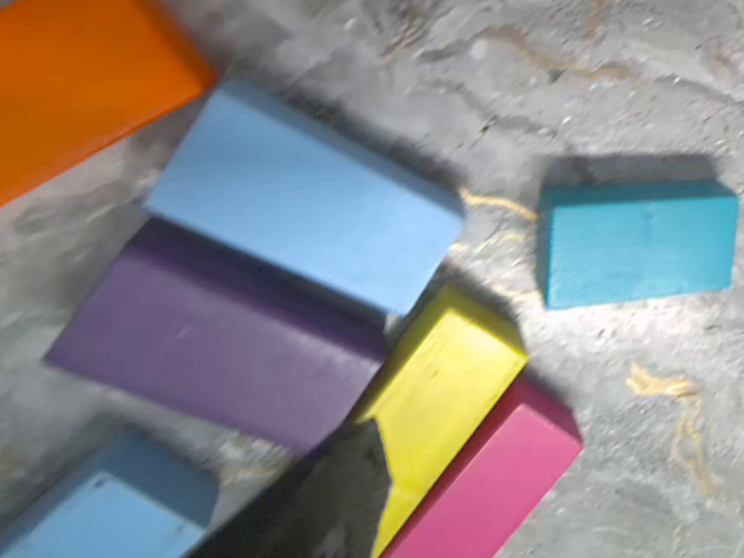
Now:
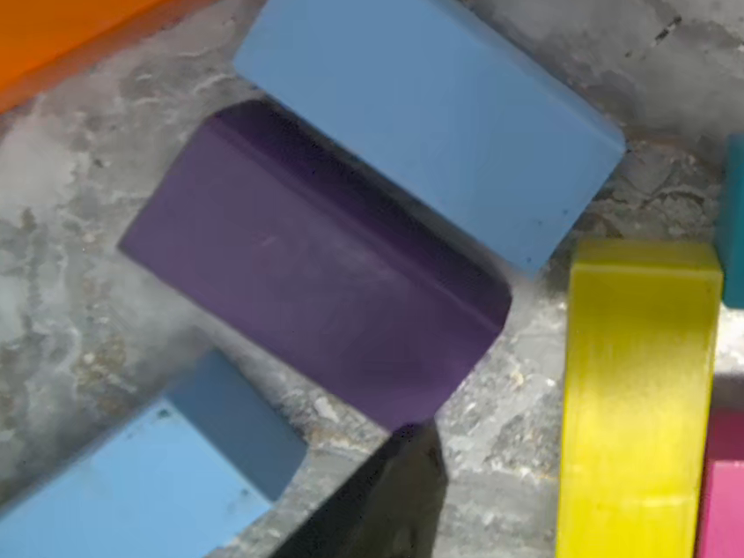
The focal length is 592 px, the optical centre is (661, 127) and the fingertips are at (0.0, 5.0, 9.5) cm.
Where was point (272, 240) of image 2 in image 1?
[190, 328]
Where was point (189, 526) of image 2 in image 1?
out of view
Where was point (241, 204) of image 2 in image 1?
[161, 307]
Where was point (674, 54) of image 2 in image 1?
[494, 140]
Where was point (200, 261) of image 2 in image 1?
[125, 356]
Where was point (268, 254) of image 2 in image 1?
[187, 339]
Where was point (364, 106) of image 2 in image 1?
[261, 218]
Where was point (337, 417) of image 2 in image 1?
[242, 455]
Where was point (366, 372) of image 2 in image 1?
[278, 411]
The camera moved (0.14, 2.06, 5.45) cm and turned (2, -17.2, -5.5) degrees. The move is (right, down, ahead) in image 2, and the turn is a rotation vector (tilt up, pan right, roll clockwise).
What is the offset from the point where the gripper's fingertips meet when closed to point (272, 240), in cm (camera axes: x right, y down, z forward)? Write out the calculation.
Match in image 1: (190, 328)
Lens distortion: small
Corrected for the turn = (190, 328) rotated by (-2, 17.2, 5.5) degrees = (413, 285)
Parallax in x = 413 − 272 = 141 px
Pixels from centre = 413 − 661 = -248 px
Depth = (focal length × move right − pixels from centre × move ahead) / parallax = (592 × 0.14 − (-248) × 5.45) / 141 = (82.88 − (-1351.6)) / 141 = 1434.48 / 141 = 10.2 cm
Right of the camera = (x − centre x) × depth / focal length = (272 − 661) × 10.2 / 592 = -6.7 cm
Down from the camera = (y − centre y) × depth / focal length = (240 − 127) × 10.2 / 592 = 1.9 cm
Offset = (right, down, depth) − fingertips = (-6.7, 1.9, 10.2) − (0.0, 5.0, 9.5) = (-6.7, -3.1, 0.7) cm
Is that point where the fingertips would close? no
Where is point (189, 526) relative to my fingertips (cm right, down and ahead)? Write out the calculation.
Match in image 1: out of view, so can't triangulate
Estimated depth ≈ 11.0 cm
Right of the camera ≈ -8.8 cm
Down from the camera ≈ 7.0 cm
Offset = (right, down, depth) − fingertips = (-8.8, 7.0, 11.0) − (0.0, 5.0, 9.5) = (-8.8, 2.0, 1.5) cm
Is that point where the fingertips would close? no
